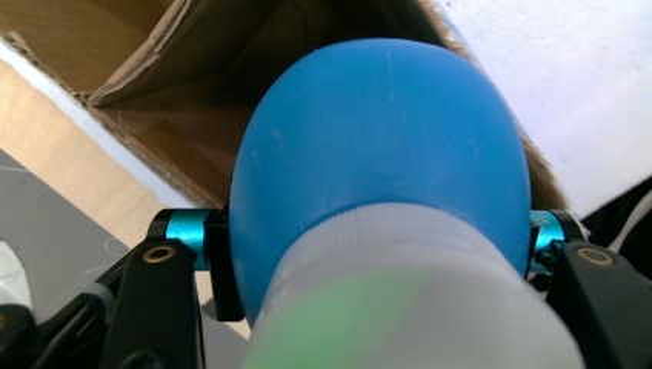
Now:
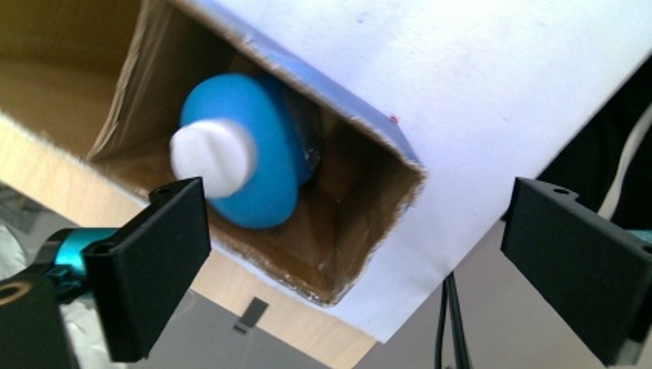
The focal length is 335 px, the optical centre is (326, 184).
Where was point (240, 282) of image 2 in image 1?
hidden
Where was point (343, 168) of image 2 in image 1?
hidden
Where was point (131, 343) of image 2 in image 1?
on the gripper
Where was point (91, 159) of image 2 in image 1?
[99, 100]
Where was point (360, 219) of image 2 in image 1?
hidden
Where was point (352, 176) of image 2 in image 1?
hidden
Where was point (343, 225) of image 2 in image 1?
hidden
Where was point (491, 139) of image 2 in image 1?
hidden
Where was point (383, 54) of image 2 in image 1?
hidden
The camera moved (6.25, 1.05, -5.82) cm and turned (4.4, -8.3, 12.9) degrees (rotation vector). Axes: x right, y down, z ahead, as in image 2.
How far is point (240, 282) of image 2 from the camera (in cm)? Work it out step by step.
In image 1: hidden, so can't triangulate
Depth by eye ≈ 40.2 cm
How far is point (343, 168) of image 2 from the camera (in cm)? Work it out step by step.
In image 1: hidden, so can't triangulate
Depth by eye ≈ 33.5 cm
